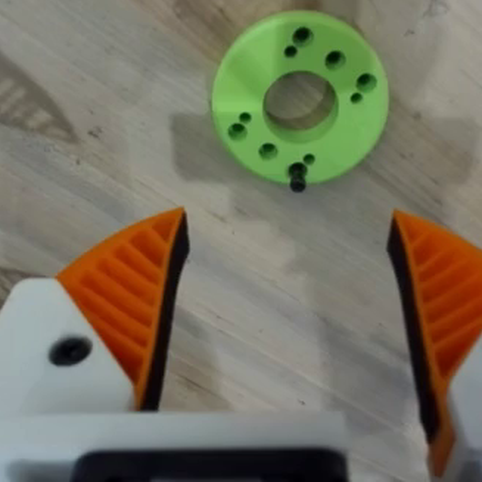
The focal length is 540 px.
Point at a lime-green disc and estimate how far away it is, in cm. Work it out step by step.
Position in the image: (301, 40)
Opposite edges: (238, 160), (361, 37)
Span in the image = sqrt((361 - 238)**2 + (160 - 37)**2) = 174 px
Real span ~ 8.6 cm
Depth = focal length * real span / span in the image = 540 * 8.6 / 174 = 26.7 cm
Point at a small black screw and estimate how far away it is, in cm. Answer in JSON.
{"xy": [71, 348], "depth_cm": 12.1}
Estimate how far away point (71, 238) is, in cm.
32.7
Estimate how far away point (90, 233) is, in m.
0.33
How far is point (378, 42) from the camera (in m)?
0.27
